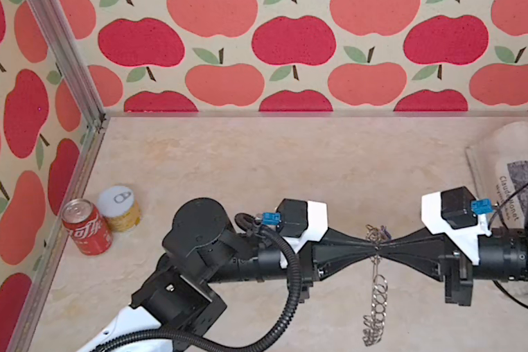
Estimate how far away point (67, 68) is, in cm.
114.6
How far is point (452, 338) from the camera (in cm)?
89.0
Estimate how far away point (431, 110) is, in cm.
126.8
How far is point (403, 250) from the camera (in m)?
0.560
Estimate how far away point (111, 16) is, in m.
1.079
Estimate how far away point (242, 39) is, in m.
1.129
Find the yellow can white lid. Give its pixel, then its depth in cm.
(118, 204), 101.2 cm
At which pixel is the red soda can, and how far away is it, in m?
(90, 231), 0.931 m
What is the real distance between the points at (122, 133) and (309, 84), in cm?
46.3
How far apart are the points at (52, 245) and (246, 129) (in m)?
0.489
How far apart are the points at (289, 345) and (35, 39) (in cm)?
80.7
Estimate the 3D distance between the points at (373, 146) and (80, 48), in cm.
70.3
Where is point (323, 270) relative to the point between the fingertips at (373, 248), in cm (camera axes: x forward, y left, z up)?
0.8, 5.7, -2.8
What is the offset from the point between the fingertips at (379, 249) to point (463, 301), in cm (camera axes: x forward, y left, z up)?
-3.7, -8.5, -5.0
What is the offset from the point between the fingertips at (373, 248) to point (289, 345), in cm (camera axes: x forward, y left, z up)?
29.2, 11.0, -21.8
